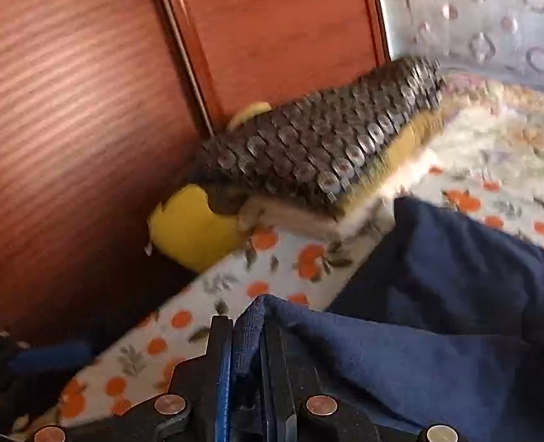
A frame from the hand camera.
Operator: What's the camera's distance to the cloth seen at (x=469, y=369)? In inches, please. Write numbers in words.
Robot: seven inches
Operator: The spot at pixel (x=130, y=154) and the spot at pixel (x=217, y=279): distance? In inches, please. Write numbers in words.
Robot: twenty-one inches
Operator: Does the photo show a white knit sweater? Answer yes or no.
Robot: no
